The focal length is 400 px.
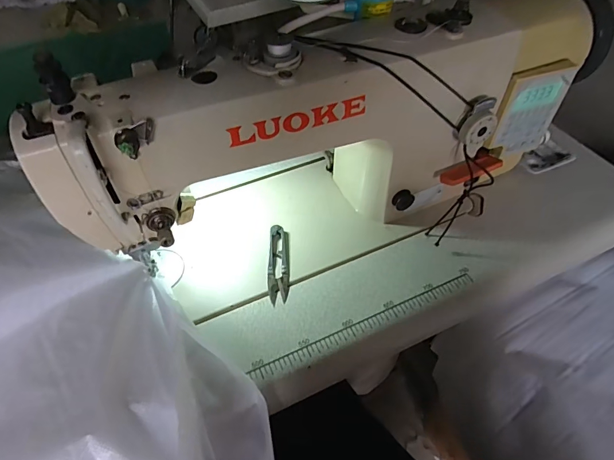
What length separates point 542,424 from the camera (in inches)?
21.66

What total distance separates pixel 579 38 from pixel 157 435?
586 mm

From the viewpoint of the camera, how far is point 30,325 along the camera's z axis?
37.6 centimetres

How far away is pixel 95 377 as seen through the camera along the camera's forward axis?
36.4 cm

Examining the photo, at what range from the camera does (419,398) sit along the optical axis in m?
1.103

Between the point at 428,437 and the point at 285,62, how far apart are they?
103.7cm

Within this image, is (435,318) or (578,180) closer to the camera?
(435,318)

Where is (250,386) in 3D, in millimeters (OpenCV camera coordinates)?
(-55, 150, 382)

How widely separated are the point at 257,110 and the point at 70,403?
0.298 m

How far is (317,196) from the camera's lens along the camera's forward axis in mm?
557

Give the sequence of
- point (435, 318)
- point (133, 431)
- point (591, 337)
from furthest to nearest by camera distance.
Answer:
point (591, 337), point (435, 318), point (133, 431)

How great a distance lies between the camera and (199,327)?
0.410 meters

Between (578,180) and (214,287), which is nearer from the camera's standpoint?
(214,287)

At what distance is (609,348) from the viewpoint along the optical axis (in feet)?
1.967

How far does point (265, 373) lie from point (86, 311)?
196mm

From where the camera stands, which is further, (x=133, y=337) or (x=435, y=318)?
(x=435, y=318)

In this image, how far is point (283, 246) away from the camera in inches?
18.96

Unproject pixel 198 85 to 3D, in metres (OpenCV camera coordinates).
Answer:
(-0.089, -0.119, 0.322)

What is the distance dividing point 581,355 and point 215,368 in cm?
53.5

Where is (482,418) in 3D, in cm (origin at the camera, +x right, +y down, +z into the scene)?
(26.0, 28.0, 59.9)

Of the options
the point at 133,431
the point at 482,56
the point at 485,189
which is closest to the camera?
the point at 133,431

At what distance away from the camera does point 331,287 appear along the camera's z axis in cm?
45.1

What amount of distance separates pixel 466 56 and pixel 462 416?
1.740 ft
